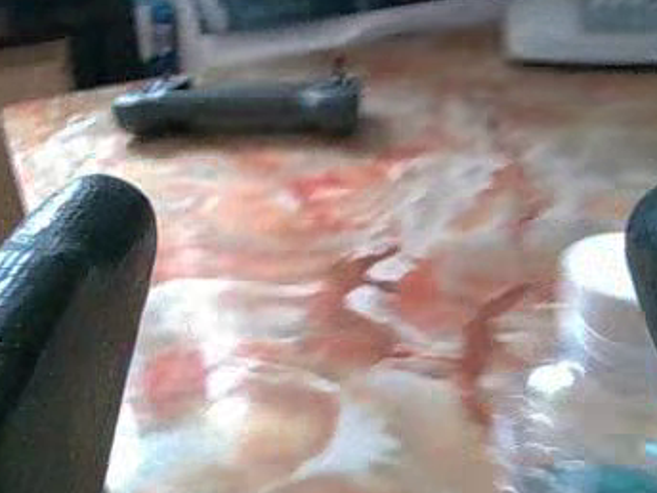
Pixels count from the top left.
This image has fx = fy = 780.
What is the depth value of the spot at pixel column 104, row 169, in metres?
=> 0.599 metres
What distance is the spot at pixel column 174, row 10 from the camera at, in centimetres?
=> 101.3 centimetres
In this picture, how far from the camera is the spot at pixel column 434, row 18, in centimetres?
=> 107.1 centimetres
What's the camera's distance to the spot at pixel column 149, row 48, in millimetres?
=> 1049 millimetres
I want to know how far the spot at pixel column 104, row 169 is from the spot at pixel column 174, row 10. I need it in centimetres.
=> 48.7 centimetres
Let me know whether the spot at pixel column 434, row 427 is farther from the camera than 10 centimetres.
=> Yes
